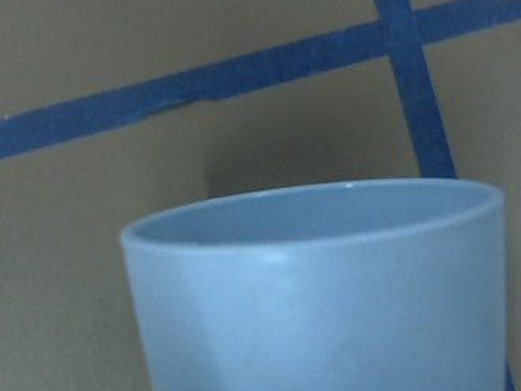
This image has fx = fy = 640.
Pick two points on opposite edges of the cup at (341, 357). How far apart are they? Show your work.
Actual span ≈ 7.9 cm
Endpoints: (146, 357), (503, 357)
Apparent span = 503 − 146 = 357 px
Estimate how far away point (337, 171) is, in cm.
18.1
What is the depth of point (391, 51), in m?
0.182
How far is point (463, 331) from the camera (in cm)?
12.8
